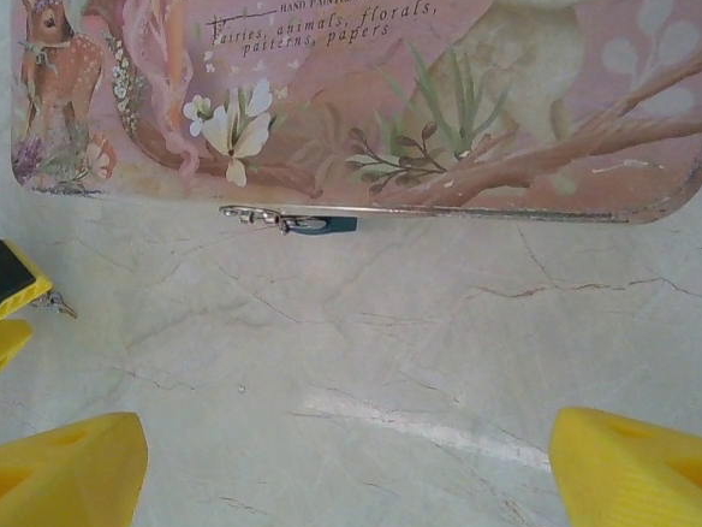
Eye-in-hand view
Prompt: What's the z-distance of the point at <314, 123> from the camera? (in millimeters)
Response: 135 mm.

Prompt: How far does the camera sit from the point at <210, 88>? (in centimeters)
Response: 15.0 cm.

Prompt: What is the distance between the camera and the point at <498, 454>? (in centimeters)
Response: 20.4 cm.

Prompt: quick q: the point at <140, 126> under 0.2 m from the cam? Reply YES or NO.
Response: YES.

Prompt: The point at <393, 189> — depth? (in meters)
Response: 0.126 m.

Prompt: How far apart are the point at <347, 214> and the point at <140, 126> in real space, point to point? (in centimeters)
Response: 8.6 cm.

